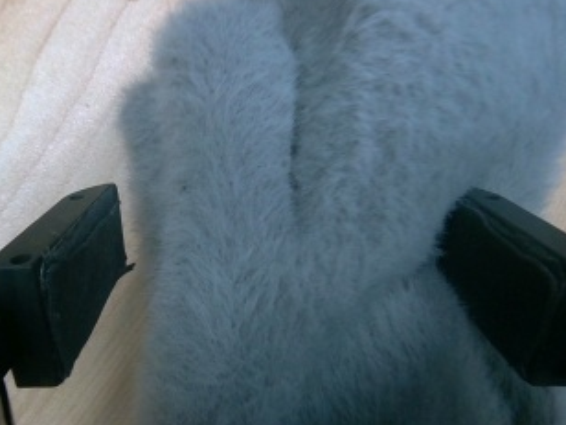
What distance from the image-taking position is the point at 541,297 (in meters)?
0.074

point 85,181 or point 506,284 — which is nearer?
point 506,284

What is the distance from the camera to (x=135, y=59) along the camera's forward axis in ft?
0.406

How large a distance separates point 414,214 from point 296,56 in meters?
0.062

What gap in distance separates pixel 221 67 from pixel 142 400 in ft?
0.313

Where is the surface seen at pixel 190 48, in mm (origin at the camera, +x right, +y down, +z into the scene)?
(-28, -49, 117)

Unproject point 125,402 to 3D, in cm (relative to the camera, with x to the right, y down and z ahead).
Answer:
(-4.3, 5.2, 10.6)

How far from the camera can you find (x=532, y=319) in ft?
0.247

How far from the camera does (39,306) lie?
6.4 centimetres

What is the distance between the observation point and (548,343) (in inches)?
2.86

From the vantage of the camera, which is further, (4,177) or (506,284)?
(4,177)

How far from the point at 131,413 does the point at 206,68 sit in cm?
9.9

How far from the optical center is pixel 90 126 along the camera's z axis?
11.7 cm

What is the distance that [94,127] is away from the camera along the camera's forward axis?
11.7cm

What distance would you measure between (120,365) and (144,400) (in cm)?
1.3

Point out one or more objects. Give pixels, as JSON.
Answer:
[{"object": "grey mitten", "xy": [339, 223]}]

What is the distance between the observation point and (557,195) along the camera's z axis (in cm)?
15.3
